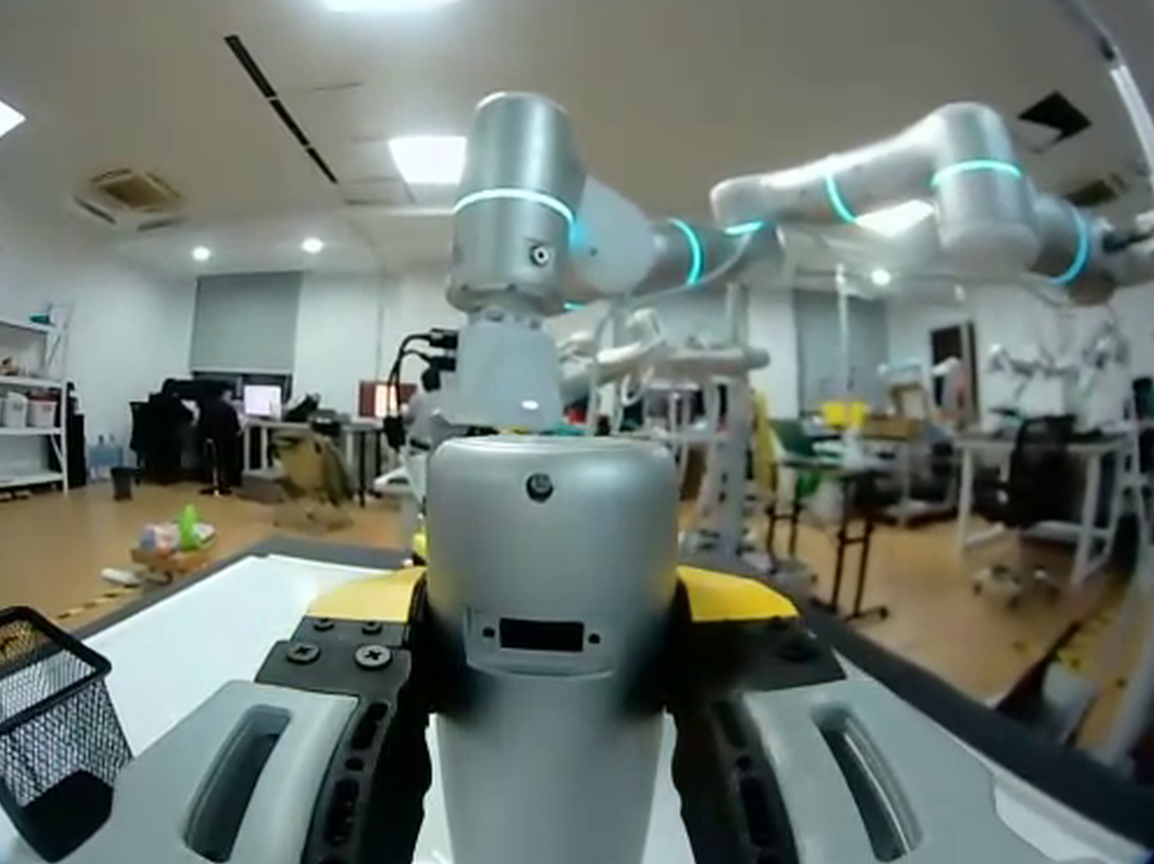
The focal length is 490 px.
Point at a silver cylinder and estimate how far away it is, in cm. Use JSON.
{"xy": [525, 173], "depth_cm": 36.3}
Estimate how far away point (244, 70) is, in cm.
182.0
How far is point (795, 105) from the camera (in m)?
2.271
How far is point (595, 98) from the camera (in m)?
2.438
